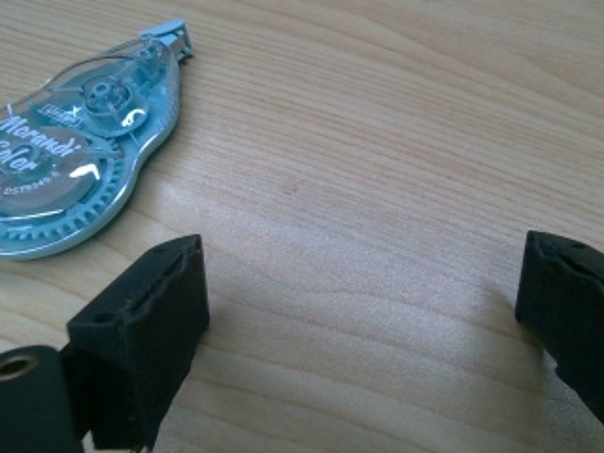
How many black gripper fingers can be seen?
Two
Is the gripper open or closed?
Open
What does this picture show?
A clear blue correction tape dispenser lies on a light wood-grain surface, with a black gripper reaching in from the bottom corners.
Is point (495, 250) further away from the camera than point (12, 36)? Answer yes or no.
no
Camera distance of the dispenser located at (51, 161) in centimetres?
11.4 cm
